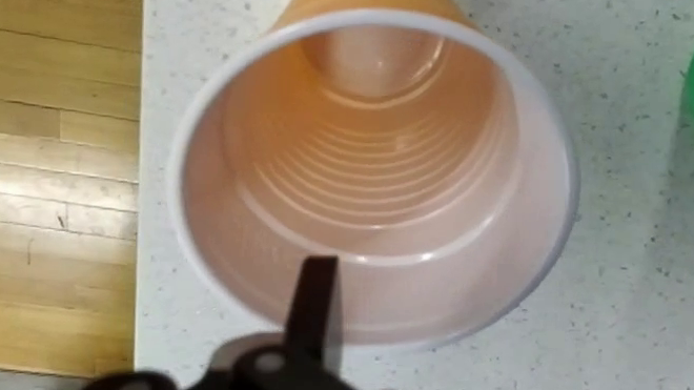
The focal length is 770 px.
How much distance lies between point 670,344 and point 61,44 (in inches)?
41.66

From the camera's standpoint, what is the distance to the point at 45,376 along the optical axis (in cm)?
153.5

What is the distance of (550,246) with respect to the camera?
186 mm

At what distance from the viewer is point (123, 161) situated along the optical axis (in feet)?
4.205

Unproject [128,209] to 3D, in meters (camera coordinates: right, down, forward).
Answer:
(-0.365, 0.025, 1.329)

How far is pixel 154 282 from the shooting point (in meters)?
0.329

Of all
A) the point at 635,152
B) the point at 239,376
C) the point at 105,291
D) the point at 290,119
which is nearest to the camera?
the point at 239,376

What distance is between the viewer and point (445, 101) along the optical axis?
26.3cm

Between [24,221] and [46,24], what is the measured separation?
36.1 centimetres

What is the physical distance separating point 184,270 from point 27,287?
121.4cm

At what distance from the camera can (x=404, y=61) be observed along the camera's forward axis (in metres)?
0.275

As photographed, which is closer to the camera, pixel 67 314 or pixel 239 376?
pixel 239 376

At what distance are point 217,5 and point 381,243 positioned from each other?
0.111m

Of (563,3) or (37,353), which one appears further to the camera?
(37,353)

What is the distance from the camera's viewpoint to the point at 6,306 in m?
1.446

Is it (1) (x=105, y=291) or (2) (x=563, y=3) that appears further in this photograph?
(1) (x=105, y=291)

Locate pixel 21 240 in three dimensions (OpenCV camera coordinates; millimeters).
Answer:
(-557, 78, 1370)

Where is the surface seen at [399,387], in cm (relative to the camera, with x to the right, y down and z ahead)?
(2.5, 9.0, 35.7)

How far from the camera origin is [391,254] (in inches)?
8.28

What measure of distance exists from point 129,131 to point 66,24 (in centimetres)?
18.5

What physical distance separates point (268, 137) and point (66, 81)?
1.081 metres

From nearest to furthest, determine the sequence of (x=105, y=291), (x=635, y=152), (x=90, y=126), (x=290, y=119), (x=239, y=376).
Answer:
(x=239, y=376), (x=290, y=119), (x=635, y=152), (x=90, y=126), (x=105, y=291)

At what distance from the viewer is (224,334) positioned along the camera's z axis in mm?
342
